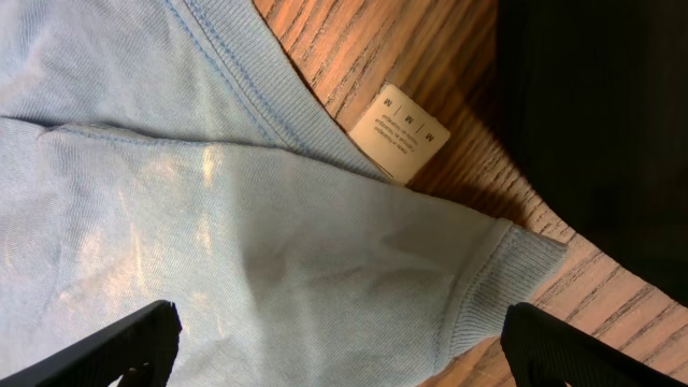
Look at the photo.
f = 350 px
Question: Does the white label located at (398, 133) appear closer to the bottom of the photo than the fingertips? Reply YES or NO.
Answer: NO

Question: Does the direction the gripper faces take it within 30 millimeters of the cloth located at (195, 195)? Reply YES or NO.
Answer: NO

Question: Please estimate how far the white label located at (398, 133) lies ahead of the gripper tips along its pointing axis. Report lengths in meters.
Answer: 0.040 meters

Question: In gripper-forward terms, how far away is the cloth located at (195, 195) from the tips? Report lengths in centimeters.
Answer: 4.8 centimeters

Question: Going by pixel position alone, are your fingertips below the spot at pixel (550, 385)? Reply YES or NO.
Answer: NO

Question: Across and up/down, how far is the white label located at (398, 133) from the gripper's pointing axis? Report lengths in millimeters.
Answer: Right 19 millimeters, up 41 millimeters

